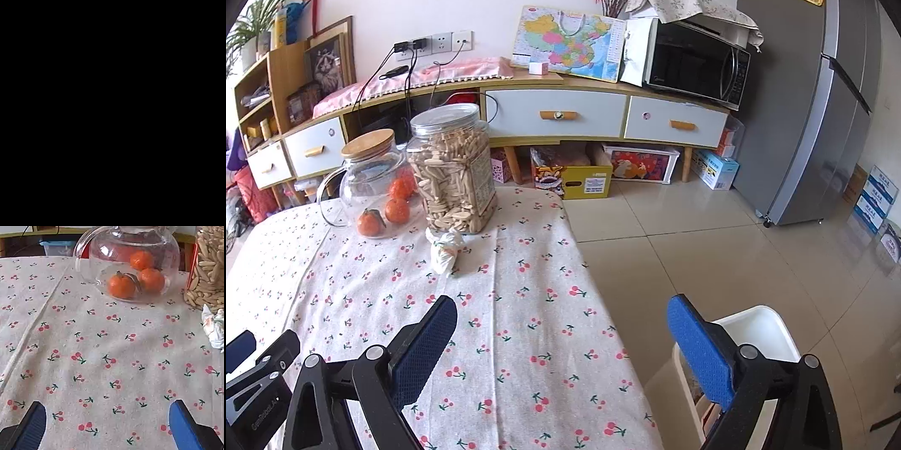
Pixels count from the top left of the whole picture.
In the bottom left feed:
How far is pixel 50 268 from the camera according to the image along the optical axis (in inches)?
15.20

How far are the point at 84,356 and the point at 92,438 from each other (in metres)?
0.098

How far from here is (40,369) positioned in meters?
0.252

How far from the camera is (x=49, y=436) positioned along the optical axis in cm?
20.0

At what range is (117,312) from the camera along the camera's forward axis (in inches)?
12.41

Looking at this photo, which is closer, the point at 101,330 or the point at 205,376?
the point at 205,376

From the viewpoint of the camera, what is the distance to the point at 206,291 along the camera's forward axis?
301 mm

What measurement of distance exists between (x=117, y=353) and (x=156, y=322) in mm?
73

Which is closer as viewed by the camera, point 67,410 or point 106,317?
point 67,410

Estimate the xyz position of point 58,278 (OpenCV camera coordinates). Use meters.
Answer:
(-0.087, -0.097, 0.365)

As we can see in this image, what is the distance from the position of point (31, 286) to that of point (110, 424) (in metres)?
0.256

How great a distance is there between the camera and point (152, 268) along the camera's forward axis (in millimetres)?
306

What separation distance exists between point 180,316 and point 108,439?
0.628ft

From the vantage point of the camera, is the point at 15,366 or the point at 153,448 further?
the point at 15,366

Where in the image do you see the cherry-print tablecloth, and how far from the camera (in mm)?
(52, 355), 266 mm

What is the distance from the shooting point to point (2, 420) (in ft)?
0.669

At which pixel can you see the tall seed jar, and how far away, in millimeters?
(223,257), 257 millimeters

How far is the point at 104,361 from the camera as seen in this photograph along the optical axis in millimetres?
261

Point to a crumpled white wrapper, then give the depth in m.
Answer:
(217, 329), 0.265 m

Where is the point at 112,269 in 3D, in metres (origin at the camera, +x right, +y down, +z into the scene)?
(0.001, -0.093, 0.308)
